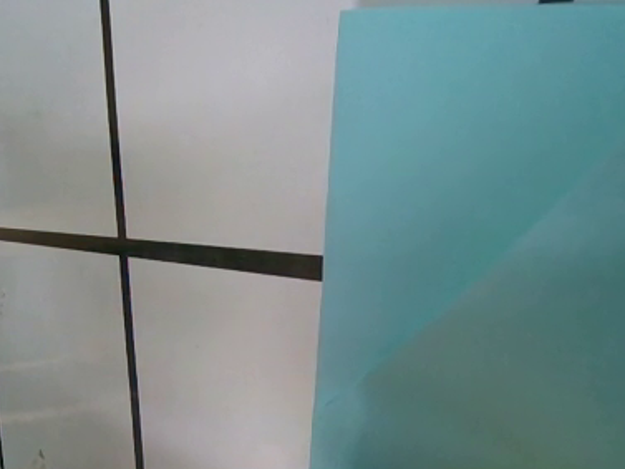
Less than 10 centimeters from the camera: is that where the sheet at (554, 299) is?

yes

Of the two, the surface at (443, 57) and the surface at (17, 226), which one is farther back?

The surface at (17, 226), I'd say.

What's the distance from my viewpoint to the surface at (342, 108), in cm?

The surface at (342, 108) sits about 9.5 centimeters away.

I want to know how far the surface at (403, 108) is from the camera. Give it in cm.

About 8.7 centimeters.

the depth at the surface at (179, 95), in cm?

12.4 centimeters, roughly.

